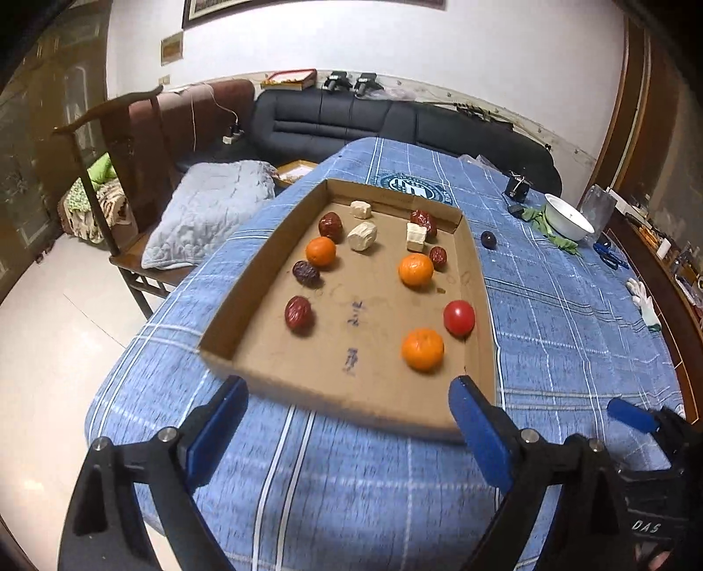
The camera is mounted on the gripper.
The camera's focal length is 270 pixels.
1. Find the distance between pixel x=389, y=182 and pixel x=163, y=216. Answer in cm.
That's roughly 61.2cm.
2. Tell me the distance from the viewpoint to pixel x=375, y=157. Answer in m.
Its depth is about 0.536m.
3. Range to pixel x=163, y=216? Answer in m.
Roughly 0.605m from the viewpoint.
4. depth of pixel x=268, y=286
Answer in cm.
About 24.1cm.
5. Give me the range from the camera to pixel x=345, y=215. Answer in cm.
It's about 34.6cm away.
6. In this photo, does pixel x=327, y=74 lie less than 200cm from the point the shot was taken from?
Yes
